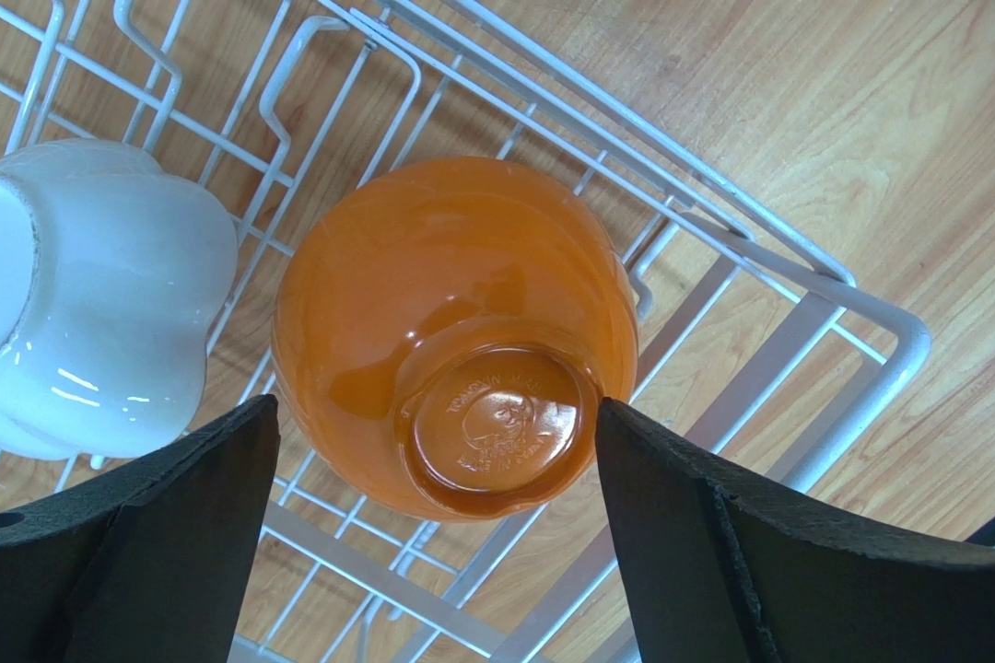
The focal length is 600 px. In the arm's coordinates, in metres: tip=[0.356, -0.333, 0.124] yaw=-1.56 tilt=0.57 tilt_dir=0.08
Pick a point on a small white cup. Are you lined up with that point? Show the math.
Small white cup: pixel (64, 261)
Spot straight below the gripper: (436, 413)
Gap right in the image ≈ -0.090 m
Gap up in the image ≈ 0.037 m
Image right, in the arm's axes = (cos(yaw), sin(yaw)) = (cos(-1.56), sin(-1.56)) = (0.011, -1.000)
Image up, in the arm's axes = (-sin(yaw), cos(yaw)) = (1.000, 0.011)
Move = gap right × image right + gap up × image up = -0.090 × (0.011, -1.000) + 0.037 × (1.000, 0.011) = (0.036, 0.090) m
Target = tip + move = (0.356, -0.333) + (0.036, 0.090) = (0.392, -0.243) m
Distance to move = √(0.036² + 0.090²) = 0.097 m
Lined up (within 0.02 m)? 0.097 ≥ 0.02, so no
